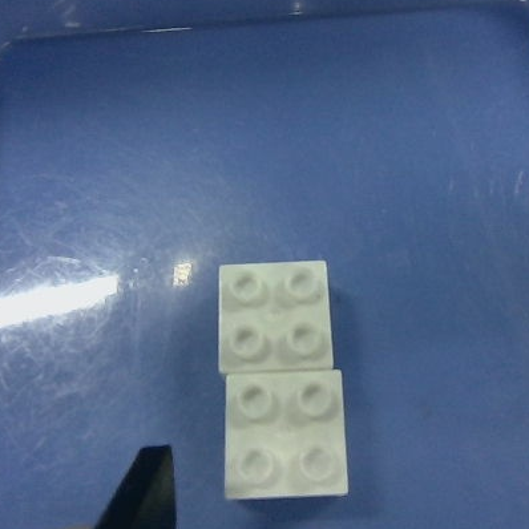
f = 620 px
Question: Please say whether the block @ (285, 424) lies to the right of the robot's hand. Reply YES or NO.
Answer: NO

